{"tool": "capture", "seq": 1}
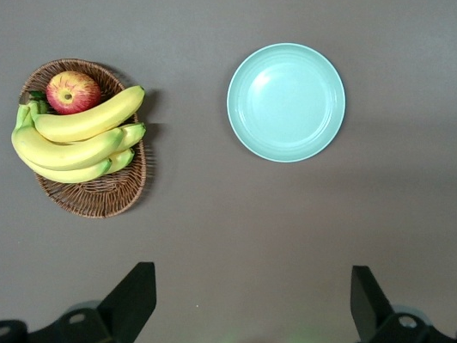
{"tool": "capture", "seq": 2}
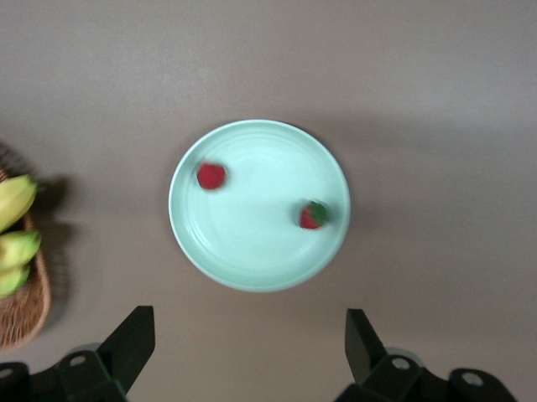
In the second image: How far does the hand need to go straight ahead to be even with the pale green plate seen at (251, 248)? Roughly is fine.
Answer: 9 inches or so.
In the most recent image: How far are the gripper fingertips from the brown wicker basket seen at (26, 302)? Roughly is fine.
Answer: The brown wicker basket seen at (26, 302) is 15 inches away.
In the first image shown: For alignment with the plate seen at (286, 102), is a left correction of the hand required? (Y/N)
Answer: N
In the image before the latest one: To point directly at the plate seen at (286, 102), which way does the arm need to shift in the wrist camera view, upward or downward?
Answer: Looks like up.
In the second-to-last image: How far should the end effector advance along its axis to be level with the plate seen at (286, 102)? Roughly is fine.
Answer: Around 17 inches forward.
